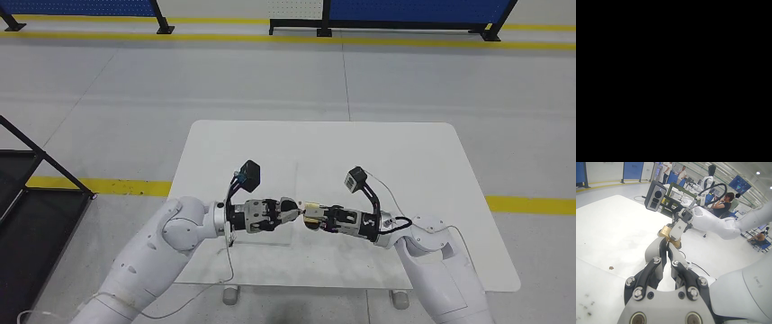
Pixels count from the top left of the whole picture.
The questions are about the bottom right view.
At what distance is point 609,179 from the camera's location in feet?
6.843

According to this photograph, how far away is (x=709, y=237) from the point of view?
2.309 metres

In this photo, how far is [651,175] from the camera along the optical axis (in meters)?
4.013

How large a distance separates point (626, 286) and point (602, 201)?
63.8 cm

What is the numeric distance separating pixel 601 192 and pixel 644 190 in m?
1.757

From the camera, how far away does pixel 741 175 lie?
3.319 m

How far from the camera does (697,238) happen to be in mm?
1958

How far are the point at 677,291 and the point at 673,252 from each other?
0.053 m

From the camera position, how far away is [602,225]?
1.089 feet

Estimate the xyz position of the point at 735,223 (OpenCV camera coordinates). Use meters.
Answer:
(0.356, -0.109, 0.371)

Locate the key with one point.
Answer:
(667, 241)

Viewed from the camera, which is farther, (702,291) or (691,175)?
(691,175)

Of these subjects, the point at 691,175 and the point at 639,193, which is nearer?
the point at 639,193

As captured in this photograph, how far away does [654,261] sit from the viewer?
0.089 metres

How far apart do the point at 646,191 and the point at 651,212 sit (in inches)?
123.82

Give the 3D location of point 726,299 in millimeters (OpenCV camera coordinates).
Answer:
(238, 228, 277)

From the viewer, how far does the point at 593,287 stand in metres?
0.186

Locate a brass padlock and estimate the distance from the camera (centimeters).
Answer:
(665, 231), 13.9 centimeters

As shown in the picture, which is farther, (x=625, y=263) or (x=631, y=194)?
(x=631, y=194)
